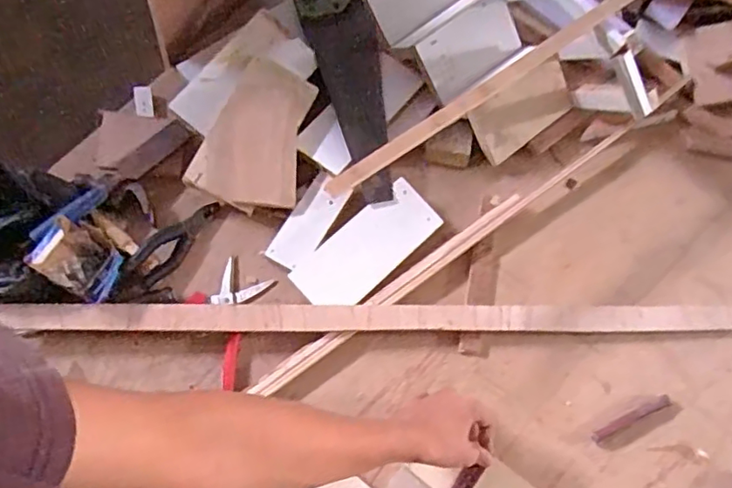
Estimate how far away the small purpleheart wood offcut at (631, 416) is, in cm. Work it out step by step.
Endpoints: (591, 438), (669, 397)
Actual span ~ 10.3 cm
Apparent span = sqrt((669 - 591)**2 + (438 - 397)**2) = 88 px
Focal length ~ 570 px
Distance from the camera = focal length * actual span / apparent span = 570 * 10.3 / 88 = 66.7 cm
